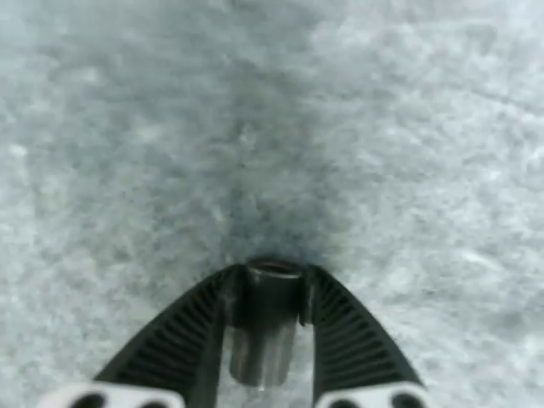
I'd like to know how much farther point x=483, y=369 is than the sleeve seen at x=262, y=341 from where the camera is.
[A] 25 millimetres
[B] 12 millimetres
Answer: A
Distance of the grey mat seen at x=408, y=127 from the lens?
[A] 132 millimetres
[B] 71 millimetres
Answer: A
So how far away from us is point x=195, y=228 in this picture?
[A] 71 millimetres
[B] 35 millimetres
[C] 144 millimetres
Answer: C
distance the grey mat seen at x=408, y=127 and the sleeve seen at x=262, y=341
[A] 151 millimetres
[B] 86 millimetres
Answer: B
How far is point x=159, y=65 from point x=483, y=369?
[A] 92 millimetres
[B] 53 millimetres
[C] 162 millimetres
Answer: C
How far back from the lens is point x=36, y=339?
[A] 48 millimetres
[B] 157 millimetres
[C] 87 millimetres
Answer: B
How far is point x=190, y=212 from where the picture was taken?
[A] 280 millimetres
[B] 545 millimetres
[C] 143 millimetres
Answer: C
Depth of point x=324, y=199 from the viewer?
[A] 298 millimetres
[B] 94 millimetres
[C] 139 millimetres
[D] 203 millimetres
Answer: C
